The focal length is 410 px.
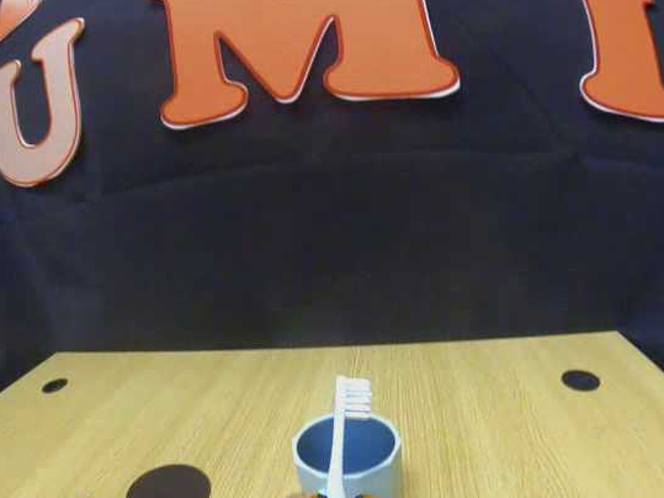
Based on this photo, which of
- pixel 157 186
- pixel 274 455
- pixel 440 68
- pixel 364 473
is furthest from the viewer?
pixel 157 186

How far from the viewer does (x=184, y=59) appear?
0.426 metres

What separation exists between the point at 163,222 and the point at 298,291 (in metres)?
0.222

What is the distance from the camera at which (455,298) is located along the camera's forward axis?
51.4cm

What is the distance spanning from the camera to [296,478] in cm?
29.3

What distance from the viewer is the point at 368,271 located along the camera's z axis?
20.31 inches

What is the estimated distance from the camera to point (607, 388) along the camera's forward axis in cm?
35.1

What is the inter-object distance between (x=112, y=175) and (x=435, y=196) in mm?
437

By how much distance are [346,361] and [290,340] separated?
0.335ft

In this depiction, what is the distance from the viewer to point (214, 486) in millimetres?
288

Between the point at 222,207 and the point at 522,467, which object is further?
the point at 222,207

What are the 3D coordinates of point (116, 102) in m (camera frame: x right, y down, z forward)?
(-0.289, -0.247, 0.454)

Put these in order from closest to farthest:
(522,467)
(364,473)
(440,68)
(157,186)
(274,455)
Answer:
1. (364,473)
2. (522,467)
3. (274,455)
4. (440,68)
5. (157,186)

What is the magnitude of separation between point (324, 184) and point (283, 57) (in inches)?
7.49

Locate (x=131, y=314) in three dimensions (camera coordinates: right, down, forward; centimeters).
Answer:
(-33.3, 10.9, 58.6)

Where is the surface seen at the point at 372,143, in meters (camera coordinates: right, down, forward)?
(0.047, -0.144, 0.455)

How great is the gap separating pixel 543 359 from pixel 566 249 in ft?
0.556

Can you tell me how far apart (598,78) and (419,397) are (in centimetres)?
51.2

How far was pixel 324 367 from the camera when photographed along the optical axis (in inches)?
19.73

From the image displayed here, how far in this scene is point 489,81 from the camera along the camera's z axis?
15.95 inches

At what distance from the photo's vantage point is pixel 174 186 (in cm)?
49.9

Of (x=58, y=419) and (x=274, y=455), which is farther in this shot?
(x=58, y=419)

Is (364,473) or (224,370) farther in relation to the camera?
(224,370)
